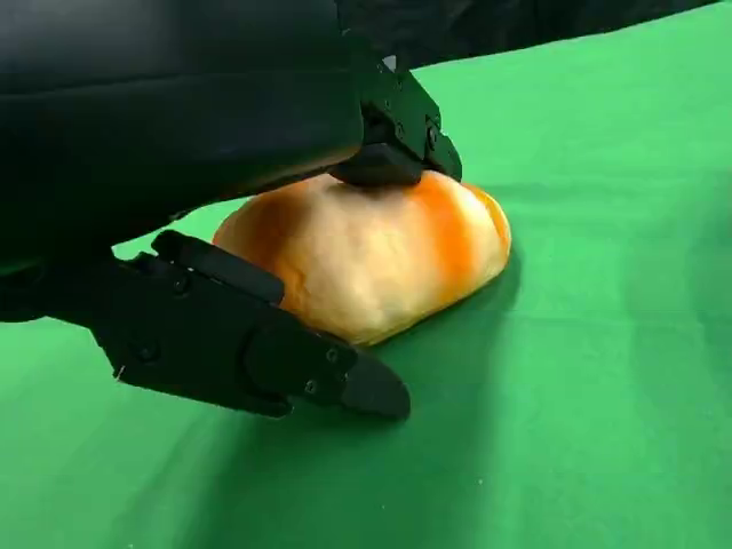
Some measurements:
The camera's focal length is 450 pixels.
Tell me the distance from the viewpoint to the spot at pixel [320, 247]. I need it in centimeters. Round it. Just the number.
14
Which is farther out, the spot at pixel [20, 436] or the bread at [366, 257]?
spot at pixel [20, 436]
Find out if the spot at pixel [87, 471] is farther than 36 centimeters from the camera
no
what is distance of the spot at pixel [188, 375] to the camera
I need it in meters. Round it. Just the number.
0.09
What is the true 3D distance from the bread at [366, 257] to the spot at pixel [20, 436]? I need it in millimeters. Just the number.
188
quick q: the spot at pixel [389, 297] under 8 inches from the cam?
yes
